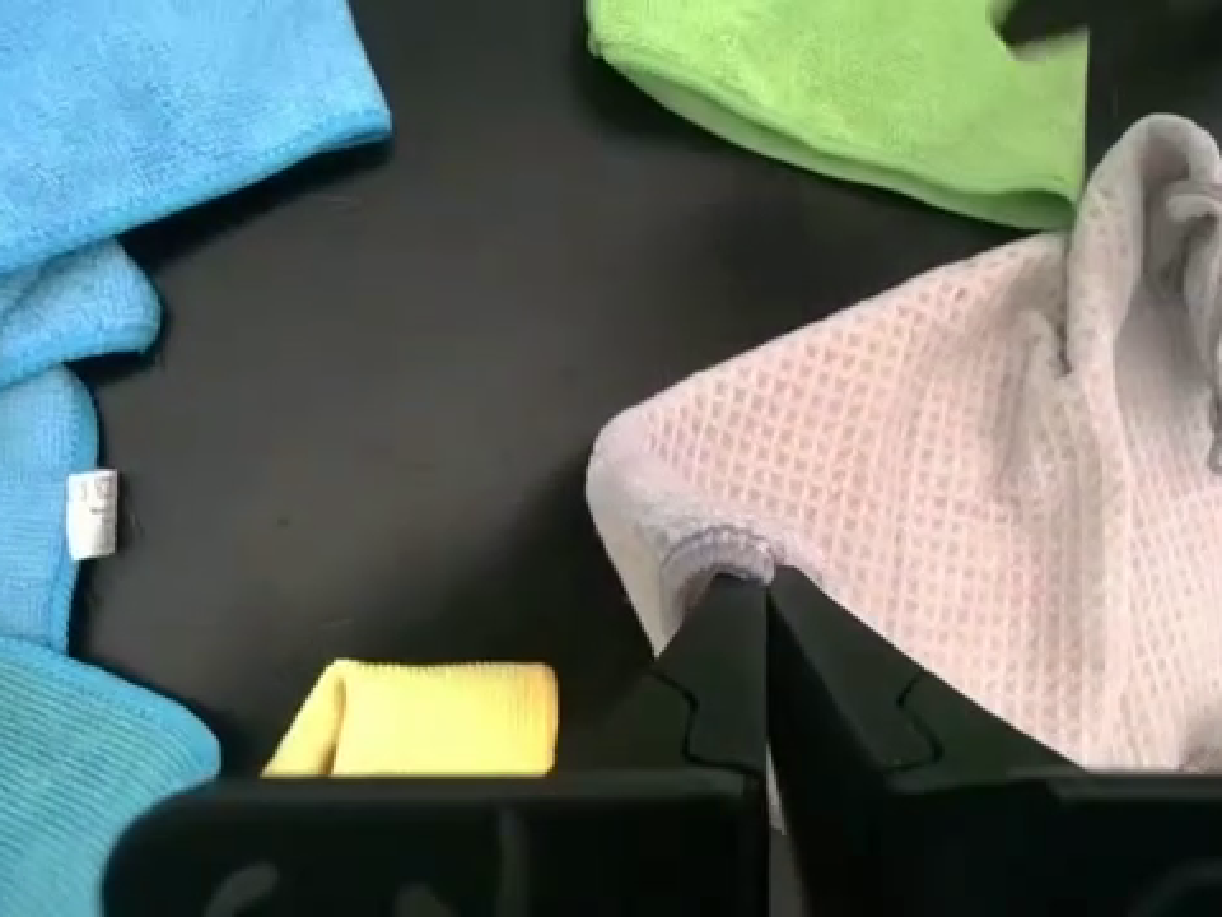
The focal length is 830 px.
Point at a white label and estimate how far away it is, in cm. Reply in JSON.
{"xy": [95, 485], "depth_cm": 20.0}
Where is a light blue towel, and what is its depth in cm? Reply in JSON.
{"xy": [72, 115], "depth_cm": 20.0}
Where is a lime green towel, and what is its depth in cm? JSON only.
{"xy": [874, 90], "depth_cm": 30.1}
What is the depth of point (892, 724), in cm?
6.5
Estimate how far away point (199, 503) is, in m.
0.217
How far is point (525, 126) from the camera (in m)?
0.262
